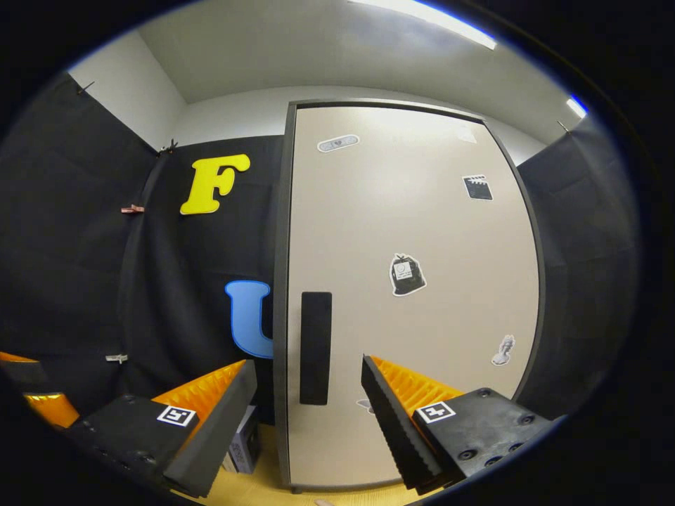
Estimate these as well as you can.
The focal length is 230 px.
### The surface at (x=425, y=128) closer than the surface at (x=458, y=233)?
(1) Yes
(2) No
2

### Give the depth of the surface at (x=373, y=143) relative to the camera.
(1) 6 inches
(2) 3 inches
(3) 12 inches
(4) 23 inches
3

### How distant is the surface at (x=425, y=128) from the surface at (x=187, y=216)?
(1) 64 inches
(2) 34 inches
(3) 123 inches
2

